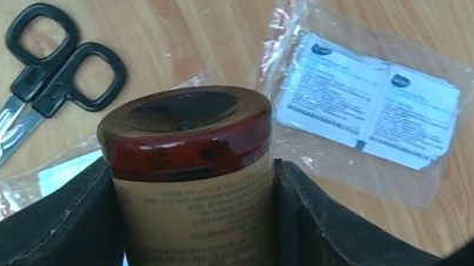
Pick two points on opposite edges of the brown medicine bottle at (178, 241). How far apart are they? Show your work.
Real size ≈ 3.7 cm
Opposite edges: (126, 244), (275, 236)
Size in the image = sqrt((275 - 126)^2 + (244 - 236)^2) = 149 px
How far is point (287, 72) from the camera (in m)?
0.267
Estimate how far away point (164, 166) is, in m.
0.112
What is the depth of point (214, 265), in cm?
11.8
